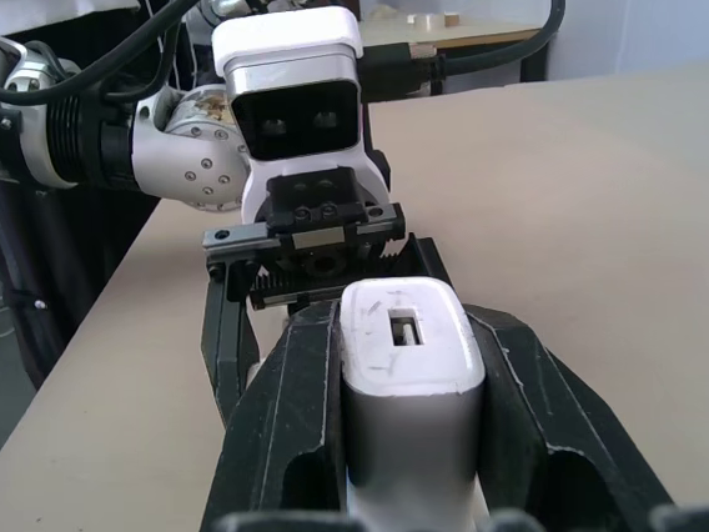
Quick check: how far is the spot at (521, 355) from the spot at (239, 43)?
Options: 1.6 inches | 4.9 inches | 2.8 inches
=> 4.9 inches
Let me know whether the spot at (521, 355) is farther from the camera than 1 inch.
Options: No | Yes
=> Yes
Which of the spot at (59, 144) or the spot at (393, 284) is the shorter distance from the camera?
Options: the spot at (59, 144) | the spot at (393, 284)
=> the spot at (393, 284)
